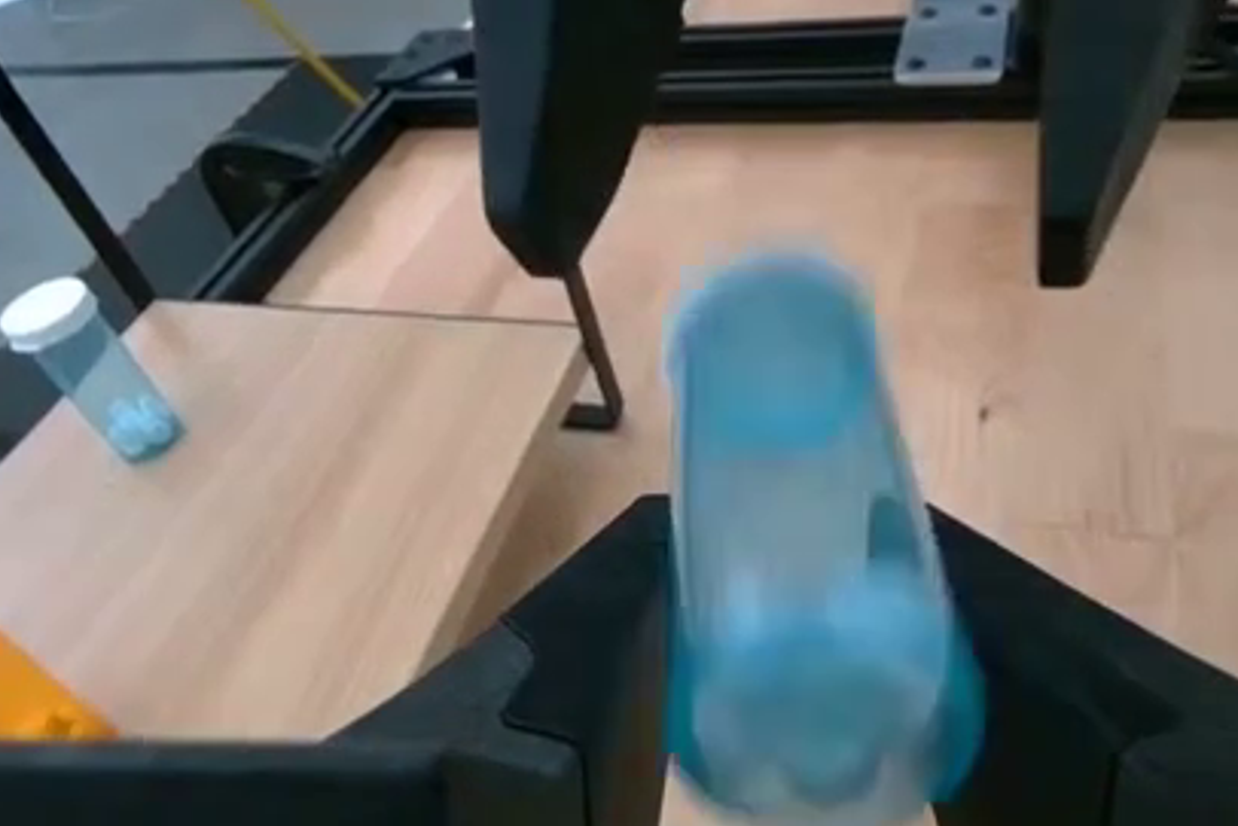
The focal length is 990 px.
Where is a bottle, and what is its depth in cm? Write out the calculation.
Pixel: (53, 324)
Edge pixels: (25, 293), (173, 441)
Span in pixels = sqrt((173 - 25)^2 + (441 - 293)^2) = 209 px
Physical span: about 6.5 cm
Depth = focal length * physical span / span in pixels = 990 * 6.5 / 209 = 30.8 cm
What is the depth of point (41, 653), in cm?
28.0
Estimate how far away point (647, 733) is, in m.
0.08
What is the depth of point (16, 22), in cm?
343.2
